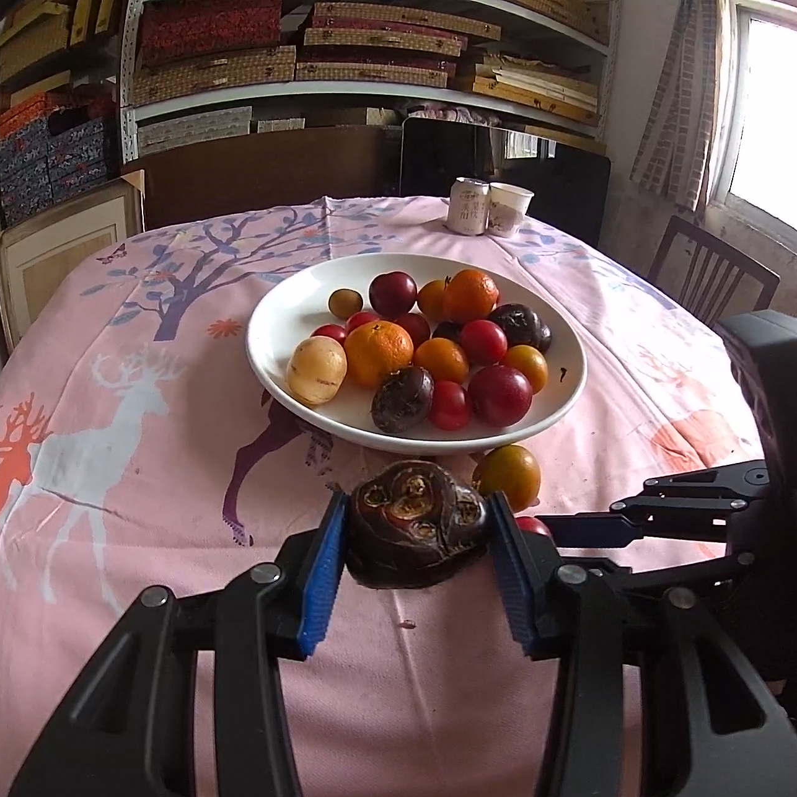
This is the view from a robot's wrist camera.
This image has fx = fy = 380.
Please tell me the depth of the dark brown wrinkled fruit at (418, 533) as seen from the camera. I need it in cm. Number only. 10.0
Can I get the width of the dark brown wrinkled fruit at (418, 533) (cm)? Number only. 4.1
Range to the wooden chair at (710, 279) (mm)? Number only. 740
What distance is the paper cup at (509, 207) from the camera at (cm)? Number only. 54.4
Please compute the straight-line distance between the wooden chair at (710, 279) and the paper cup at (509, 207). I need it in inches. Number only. 25.7
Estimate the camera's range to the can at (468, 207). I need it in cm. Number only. 54.1
